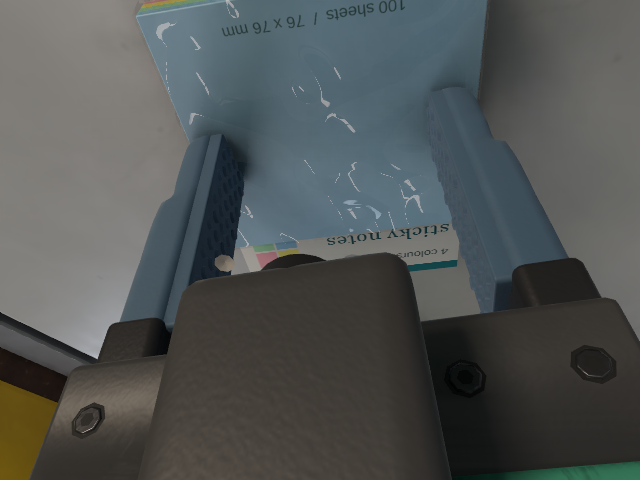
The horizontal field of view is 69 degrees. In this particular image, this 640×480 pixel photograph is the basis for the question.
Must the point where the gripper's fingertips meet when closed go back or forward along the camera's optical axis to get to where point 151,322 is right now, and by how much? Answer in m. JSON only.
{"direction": "back", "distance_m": 0.045}

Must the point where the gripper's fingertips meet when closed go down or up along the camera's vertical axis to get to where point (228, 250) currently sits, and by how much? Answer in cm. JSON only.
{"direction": "down", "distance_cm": 2.9}

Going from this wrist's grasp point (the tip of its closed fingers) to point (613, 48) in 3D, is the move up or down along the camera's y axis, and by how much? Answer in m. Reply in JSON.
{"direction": "up", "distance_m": 0.022}

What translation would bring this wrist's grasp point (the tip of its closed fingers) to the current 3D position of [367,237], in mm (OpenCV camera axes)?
(15, 26, 41)

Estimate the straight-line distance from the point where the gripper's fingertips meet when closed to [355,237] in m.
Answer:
0.050

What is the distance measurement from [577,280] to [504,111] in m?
0.077

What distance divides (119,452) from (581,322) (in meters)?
0.060

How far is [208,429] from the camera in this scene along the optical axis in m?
0.039

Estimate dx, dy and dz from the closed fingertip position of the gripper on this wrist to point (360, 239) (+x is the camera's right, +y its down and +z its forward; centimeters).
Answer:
(1.2, 2.6, 4.2)

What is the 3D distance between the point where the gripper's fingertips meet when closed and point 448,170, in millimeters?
38

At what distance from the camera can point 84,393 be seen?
2.58 inches

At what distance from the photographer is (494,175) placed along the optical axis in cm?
8.8

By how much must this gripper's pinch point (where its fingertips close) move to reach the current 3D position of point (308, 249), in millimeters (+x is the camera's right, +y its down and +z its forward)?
(-7, 30, 45)

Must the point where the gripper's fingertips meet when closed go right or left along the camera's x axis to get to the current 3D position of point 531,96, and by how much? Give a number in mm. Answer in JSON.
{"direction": "right", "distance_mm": 56}

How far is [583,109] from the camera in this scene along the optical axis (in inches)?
5.17

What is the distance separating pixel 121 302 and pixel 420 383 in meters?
0.180

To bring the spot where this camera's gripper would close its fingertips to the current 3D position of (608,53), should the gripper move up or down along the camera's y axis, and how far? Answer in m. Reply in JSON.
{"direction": "up", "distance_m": 0.021}

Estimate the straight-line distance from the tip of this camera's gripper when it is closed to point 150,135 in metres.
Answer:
0.053

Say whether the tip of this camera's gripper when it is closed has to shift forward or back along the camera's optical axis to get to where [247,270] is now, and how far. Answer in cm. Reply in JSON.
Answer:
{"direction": "forward", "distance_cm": 5.5}

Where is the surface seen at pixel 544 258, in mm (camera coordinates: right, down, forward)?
(35, 3, 73)
